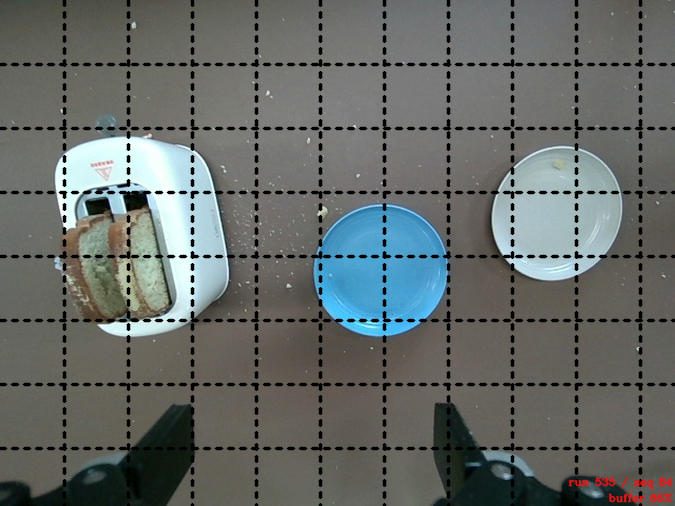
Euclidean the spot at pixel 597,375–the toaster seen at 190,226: 67.0 centimetres.
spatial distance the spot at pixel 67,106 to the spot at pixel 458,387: 72.1 centimetres.
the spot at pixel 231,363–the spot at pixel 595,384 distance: 59.6 centimetres.
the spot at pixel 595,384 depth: 67.1 centimetres.
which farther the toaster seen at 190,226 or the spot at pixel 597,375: The spot at pixel 597,375.
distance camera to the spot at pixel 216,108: 57.8 centimetres.
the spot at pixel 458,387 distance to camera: 66.3 centimetres.
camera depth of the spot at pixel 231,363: 64.2 centimetres.
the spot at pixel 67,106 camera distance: 56.8 centimetres.
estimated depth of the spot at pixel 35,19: 54.9 centimetres.
